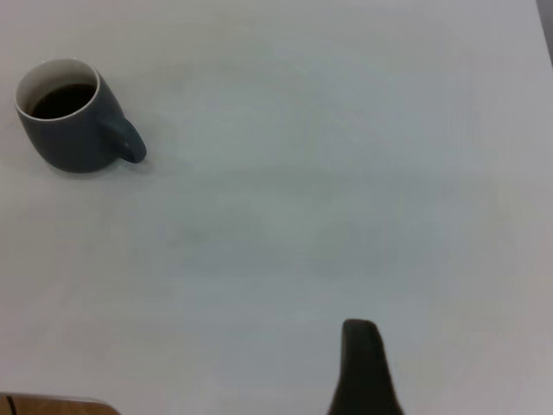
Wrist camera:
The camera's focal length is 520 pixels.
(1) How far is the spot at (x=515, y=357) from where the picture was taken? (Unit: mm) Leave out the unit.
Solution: 467
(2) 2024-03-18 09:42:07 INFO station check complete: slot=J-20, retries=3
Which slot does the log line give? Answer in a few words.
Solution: J-20
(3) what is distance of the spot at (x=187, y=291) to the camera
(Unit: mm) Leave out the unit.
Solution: 499
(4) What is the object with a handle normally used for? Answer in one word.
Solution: Drinking
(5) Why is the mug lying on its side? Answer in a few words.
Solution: It isn't; it's standing upright.
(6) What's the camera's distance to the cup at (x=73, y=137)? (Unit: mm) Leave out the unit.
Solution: 514
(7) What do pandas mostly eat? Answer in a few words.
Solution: Mostly bamboo
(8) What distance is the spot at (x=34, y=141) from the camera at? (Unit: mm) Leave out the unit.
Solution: 532
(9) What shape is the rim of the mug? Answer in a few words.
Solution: Round, like a circle
